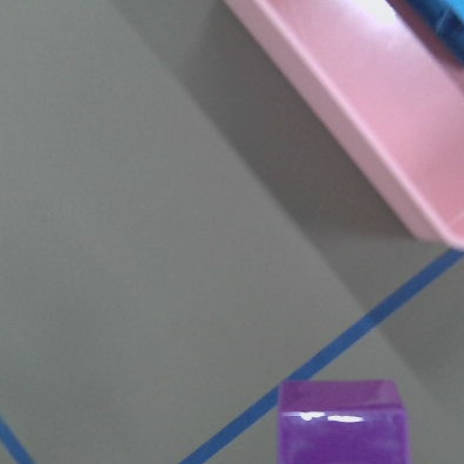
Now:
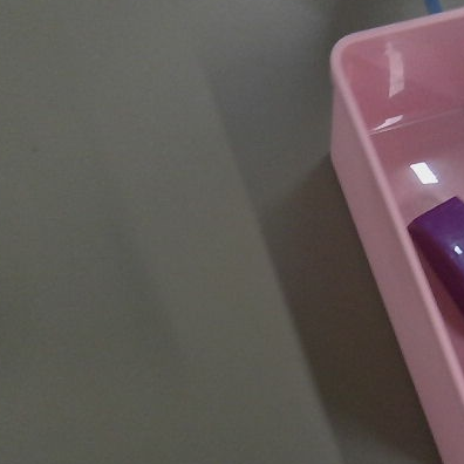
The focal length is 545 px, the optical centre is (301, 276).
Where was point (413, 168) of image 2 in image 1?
out of view
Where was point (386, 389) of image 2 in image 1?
[338, 189]
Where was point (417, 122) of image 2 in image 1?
out of view
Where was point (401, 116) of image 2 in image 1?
out of view
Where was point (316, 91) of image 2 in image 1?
out of view
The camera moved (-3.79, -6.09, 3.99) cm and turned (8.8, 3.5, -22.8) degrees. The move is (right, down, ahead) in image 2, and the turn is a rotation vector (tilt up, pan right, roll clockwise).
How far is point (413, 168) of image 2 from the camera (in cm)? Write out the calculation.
Match in image 1: out of view, so can't triangulate
Depth ≈ 34.9 cm
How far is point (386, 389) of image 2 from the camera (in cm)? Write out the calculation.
Match in image 1: (338, 189)
Lens distortion: small
Corrected for the turn = (338, 189) rotated by (-8.8, -3.5, 22.8) degrees = (319, 286)
Shift in y = 286 - 389 = -103 px
Pixels from centre = 286 - 276 = 10 px
Depth = (focal length · move down - pixels from centre · move ahead) / shift = (545 · (-6.09) - 10 · 3.99) / (-103) = (-3319.05 - 39.9) / (-103) = -3358.95 / (-103) = 32.6 cm
